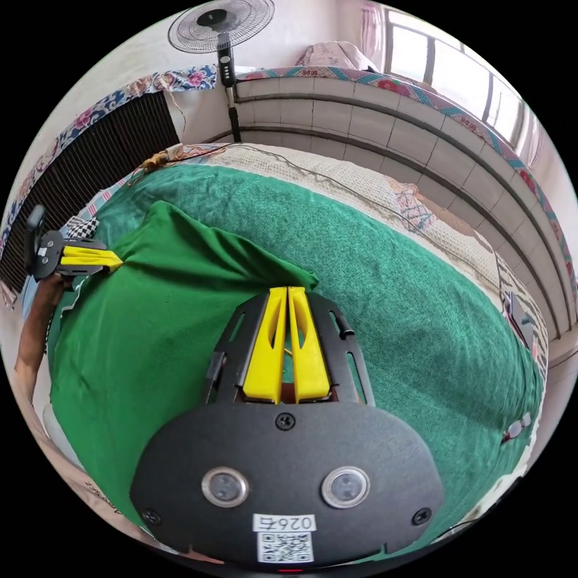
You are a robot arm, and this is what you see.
dist pixel column 394, row 188 to pixel column 409, row 173 in mm? A rough figure will do. Spell it out. Answer: seven hundred eight millimetres
Give the depth of pixel column 409, row 173 relative to the camera. [mm] A rough figure will do. Spell it out. Answer: six hundred seventy-five millimetres
How much distance separates the camera from pixel column 394, row 188 in mm? A rough figure will do. Spell it out. Answer: three hundred nineteen millimetres
I'd like to know how much farther pixel column 259, row 191 is than pixel column 410, row 349 from where the camera is. [mm] A rough figure will do. Spell it out. Answer: one hundred seven millimetres
Hey, which is nearer the camera, pixel column 262, row 384 or pixel column 409, row 228? Answer: pixel column 262, row 384
